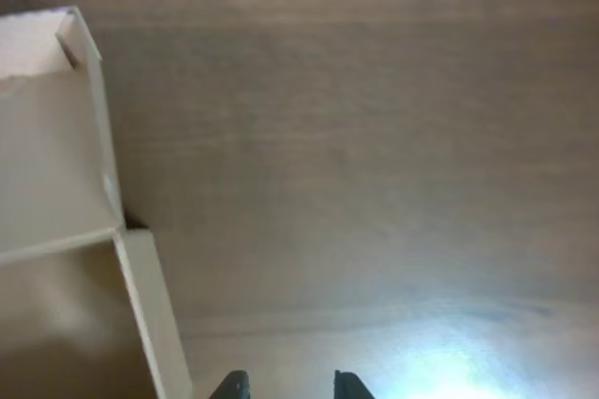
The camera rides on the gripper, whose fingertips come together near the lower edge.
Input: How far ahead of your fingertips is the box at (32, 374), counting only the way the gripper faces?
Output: 189 mm
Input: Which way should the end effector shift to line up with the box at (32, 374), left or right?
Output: left
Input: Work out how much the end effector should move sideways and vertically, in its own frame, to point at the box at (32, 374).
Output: 211 mm to the left, then 171 mm down
